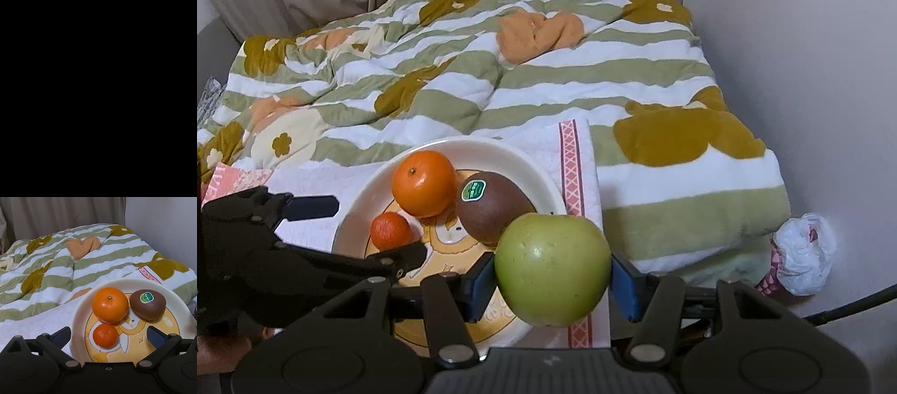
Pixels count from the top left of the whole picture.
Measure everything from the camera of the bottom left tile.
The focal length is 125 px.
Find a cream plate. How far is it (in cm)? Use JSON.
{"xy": [81, 310], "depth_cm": 19.9}
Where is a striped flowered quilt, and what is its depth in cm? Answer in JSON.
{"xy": [58, 263], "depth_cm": 56.5}
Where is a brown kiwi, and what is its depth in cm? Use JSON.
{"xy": [147, 304], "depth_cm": 18.4}
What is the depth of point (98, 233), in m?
0.783
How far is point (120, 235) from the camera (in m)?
0.789
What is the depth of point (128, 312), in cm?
22.1
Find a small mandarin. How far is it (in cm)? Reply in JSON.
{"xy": [105, 335], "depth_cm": 16.6}
